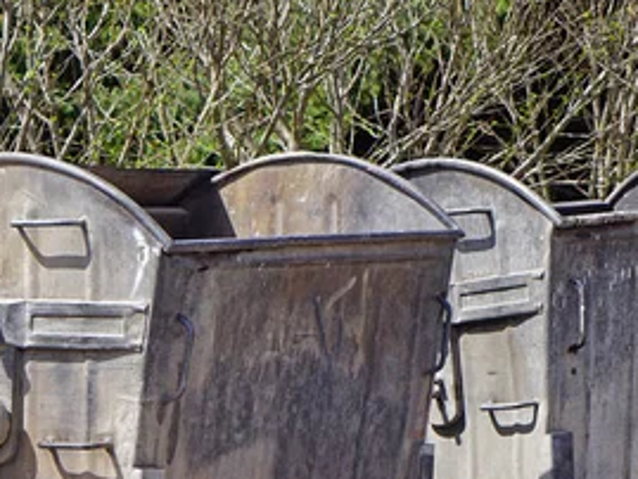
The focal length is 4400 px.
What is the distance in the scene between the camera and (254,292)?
1127 centimetres

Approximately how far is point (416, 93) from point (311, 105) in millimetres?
922

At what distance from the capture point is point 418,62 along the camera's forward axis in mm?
22306

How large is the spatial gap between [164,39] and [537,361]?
7693mm

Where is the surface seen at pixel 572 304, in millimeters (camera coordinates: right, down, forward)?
(778, 200, 13494)

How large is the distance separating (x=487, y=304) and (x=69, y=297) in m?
2.91

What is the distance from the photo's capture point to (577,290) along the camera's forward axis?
13501mm

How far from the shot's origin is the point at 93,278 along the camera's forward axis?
10938 mm

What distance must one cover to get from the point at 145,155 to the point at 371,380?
8.28m

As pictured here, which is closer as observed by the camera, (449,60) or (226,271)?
(226,271)

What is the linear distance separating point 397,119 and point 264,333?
1050 centimetres

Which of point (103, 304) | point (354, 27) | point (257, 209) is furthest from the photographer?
point (354, 27)

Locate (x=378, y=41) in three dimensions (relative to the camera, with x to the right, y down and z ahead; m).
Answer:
(0.27, -0.91, 20.23)

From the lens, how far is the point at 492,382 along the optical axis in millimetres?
13713

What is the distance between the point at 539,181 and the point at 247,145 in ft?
11.0

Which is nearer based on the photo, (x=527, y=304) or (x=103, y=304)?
(x=103, y=304)

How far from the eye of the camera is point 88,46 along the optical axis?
2003 cm

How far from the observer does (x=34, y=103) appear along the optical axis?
753 inches

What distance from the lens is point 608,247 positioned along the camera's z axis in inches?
540

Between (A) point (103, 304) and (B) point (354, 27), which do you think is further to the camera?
(B) point (354, 27)

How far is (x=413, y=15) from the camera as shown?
69.9 ft

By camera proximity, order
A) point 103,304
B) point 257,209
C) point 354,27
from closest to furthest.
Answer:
point 103,304, point 257,209, point 354,27

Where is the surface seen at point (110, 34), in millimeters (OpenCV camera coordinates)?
(-998, -981, 21088)
